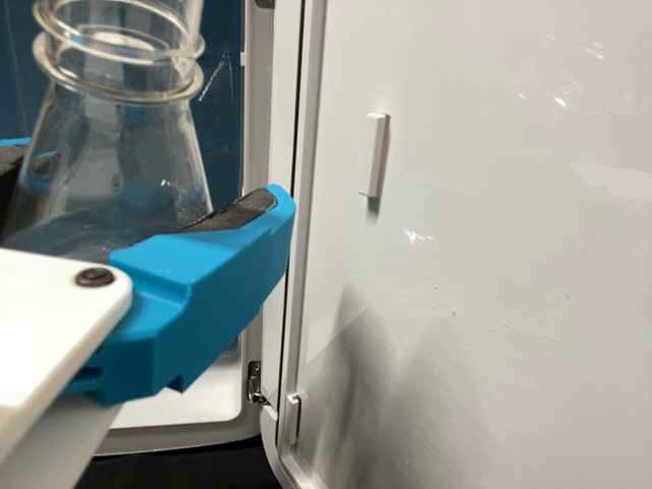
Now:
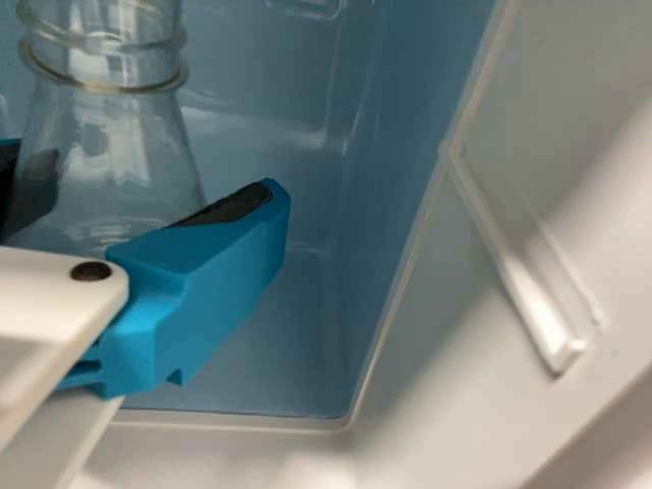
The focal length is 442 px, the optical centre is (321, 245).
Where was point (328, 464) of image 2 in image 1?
[226, 367]
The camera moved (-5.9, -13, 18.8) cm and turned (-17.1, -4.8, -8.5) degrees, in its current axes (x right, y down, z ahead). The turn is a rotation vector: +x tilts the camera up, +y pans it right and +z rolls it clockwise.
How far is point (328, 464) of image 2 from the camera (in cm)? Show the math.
In image 1: (226, 367)
Lens distortion: small
With the camera's turn undone = (226, 367) rotated by (17.1, 4.8, 8.5) degrees = (260, 220)
Parallax in y = 220 - 464 = -244 px
Pixels from centre = 220 - 245 = -25 px
Depth = (focal length * move down - pixels from centre * move ahead) / parallax = (442 * (-13) - (-25) * 18.8) / (-244) = (-5746 - (-470)) / (-244) = -5276 / (-244) = 21.6 cm
